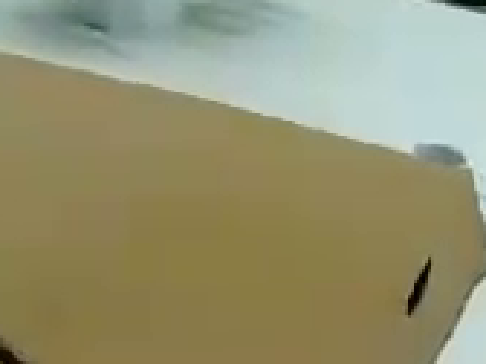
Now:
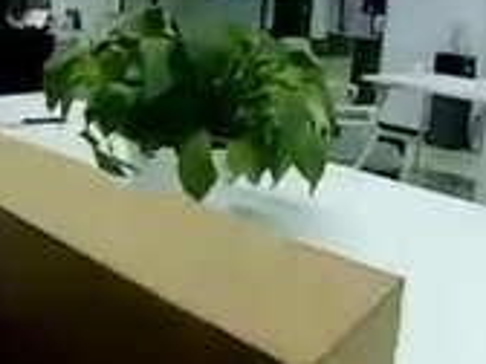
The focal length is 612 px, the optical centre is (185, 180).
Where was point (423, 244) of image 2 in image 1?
[412, 43]
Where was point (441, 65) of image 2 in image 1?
out of view
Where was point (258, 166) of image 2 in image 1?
out of view
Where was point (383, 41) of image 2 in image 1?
out of view
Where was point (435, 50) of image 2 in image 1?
out of view
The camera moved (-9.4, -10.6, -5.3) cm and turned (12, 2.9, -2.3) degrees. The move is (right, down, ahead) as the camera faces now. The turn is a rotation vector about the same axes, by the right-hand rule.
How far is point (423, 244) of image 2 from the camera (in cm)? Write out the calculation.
In image 1: (412, 43)
Lens distortion: too large to triangulate
Depth by eye ≈ 80.8 cm
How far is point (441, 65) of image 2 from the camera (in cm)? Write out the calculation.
In image 1: out of view, so can't triangulate
Depth by eye ≈ 495.3 cm
